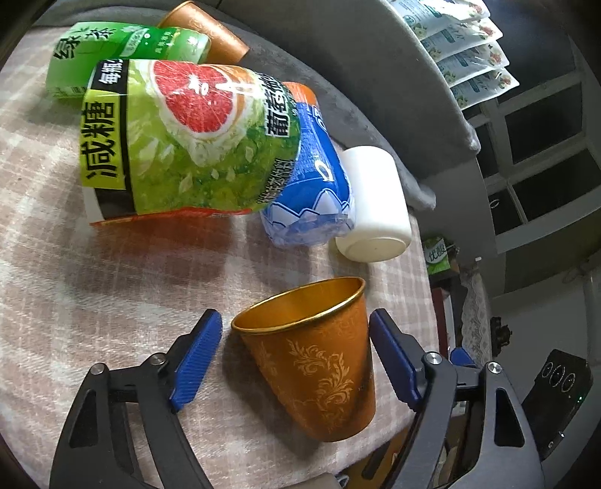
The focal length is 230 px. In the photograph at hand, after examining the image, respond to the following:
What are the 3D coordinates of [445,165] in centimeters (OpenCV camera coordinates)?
(30.0, -17.0, 37.2)

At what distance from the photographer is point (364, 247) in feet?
0.61

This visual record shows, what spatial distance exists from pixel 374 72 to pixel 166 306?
1.116ft

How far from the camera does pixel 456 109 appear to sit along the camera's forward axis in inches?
9.97

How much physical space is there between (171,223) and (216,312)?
0.06 metres

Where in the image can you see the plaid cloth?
(56, 282)

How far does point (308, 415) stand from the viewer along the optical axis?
94 mm

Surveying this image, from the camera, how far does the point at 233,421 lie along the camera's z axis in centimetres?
10.1

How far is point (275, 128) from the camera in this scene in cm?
8.5

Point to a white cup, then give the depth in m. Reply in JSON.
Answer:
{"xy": [375, 210], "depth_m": 0.171}

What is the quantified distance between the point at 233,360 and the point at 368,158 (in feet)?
0.63

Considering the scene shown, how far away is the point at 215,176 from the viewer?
0.08 metres

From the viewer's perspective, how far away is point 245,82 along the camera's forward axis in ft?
0.24

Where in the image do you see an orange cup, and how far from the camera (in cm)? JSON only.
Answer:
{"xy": [319, 354], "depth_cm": 8.7}

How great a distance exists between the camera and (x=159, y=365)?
0.215ft

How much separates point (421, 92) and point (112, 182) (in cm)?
37.1

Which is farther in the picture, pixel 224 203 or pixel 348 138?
pixel 348 138

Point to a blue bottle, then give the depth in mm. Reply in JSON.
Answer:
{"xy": [308, 180], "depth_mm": 124}

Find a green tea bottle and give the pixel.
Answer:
(124,49)

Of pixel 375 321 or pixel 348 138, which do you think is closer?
pixel 375 321

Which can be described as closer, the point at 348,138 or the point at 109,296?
the point at 109,296

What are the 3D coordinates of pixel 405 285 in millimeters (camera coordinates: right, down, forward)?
(152, 49, 294)

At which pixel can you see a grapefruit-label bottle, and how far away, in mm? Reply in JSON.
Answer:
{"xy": [187, 147], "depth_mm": 67}
